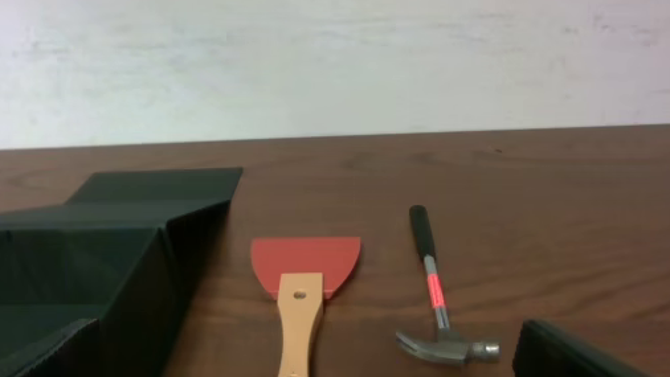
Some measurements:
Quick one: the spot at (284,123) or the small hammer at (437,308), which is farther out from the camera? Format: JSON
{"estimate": "spot at (284,123)"}
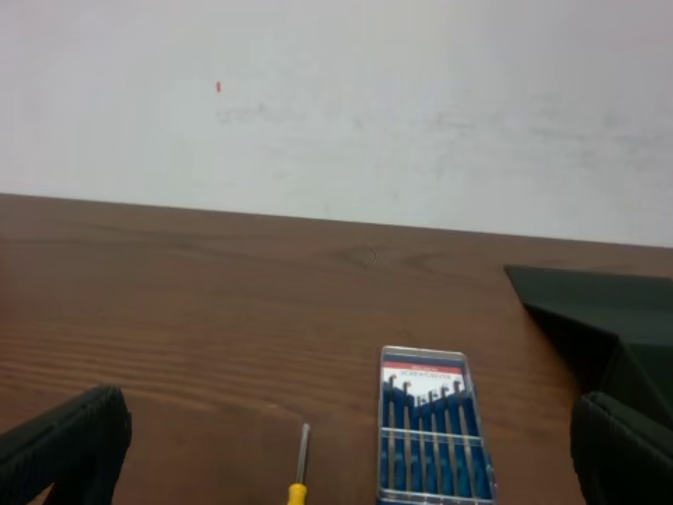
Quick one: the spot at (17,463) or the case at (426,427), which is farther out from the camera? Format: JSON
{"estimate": "case at (426,427)"}
